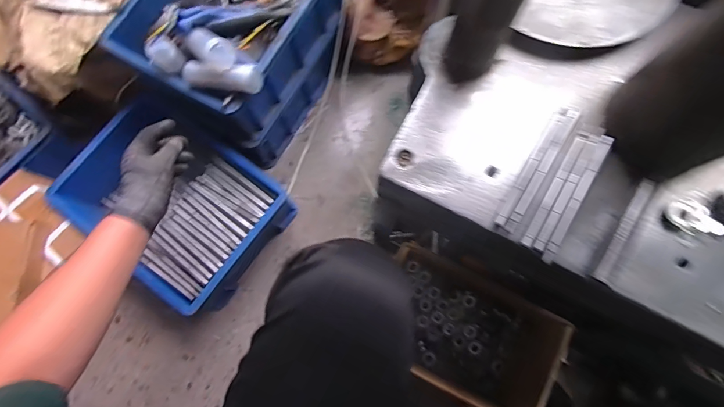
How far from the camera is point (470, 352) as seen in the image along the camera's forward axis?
783 mm

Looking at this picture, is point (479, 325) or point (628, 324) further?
point (479, 325)

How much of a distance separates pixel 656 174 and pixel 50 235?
996 millimetres

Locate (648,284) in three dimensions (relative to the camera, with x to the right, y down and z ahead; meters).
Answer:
(0.304, 0.086, 0.408)

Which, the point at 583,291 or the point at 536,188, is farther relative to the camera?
the point at 583,291

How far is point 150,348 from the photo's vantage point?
2.797 ft

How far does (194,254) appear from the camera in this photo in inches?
29.32

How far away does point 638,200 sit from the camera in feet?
1.38

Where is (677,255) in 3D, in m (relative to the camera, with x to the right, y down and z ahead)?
(0.345, 0.057, 0.421)

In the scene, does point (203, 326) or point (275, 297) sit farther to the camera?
point (203, 326)

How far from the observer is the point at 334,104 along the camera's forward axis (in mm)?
944

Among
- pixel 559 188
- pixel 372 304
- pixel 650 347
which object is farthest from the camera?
pixel 650 347

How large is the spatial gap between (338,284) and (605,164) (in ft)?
1.06

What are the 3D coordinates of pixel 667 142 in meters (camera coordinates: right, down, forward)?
(0.318, -0.063, 0.400)

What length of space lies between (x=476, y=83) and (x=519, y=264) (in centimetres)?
46.0

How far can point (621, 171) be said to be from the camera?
0.43m

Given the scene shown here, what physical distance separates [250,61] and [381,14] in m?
0.39

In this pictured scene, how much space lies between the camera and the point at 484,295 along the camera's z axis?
80.2 centimetres

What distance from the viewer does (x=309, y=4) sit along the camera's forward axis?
0.71m

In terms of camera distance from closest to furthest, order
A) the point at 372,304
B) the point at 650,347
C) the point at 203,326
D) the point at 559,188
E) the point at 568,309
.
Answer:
the point at 372,304, the point at 559,188, the point at 650,347, the point at 568,309, the point at 203,326

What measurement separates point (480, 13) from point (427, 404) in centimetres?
72.6

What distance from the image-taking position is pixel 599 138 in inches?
17.51

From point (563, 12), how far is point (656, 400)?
68.6cm
